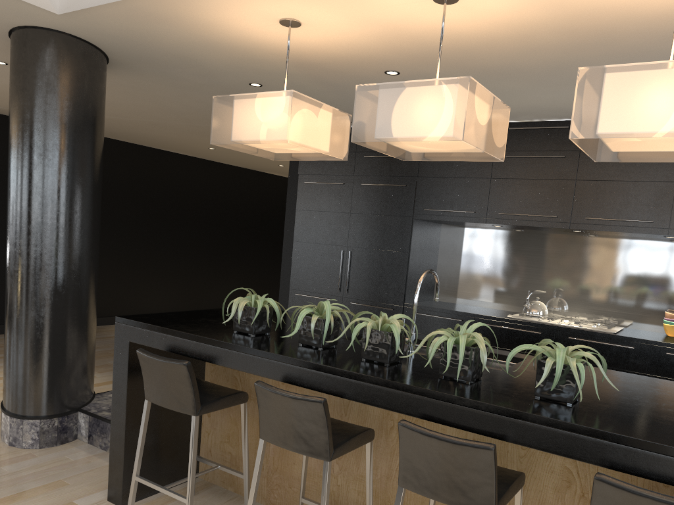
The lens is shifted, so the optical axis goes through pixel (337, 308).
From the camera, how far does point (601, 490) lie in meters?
1.77

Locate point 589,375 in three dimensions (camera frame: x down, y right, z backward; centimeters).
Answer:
(32, 119, -274)

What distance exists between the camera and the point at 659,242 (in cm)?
506

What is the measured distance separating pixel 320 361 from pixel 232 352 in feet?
1.57

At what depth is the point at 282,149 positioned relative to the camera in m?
3.30

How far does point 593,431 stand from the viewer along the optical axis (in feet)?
6.15

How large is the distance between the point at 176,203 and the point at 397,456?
7.61 m

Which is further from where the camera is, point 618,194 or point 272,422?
point 618,194

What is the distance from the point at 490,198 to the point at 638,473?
3686 mm

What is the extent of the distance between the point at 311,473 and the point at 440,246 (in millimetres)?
3561

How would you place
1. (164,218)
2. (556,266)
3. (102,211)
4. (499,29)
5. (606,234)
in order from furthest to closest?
(164,218) → (102,211) → (556,266) → (606,234) → (499,29)

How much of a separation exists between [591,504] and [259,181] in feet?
32.9

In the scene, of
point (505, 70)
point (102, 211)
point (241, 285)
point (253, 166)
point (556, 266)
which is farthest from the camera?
point (241, 285)

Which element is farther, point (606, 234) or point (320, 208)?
point (320, 208)

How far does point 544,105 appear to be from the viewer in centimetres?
440

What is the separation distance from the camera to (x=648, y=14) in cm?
264

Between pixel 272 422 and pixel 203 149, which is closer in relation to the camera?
pixel 272 422

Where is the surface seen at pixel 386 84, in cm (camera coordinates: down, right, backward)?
(-98, 22, -254)

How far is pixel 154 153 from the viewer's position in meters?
9.01

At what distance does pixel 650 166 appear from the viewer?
4463 mm

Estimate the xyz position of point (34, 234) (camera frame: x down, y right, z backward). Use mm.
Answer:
(-479, -1964, -3774)

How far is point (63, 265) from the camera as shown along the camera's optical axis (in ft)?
12.8

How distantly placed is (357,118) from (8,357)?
2.92m
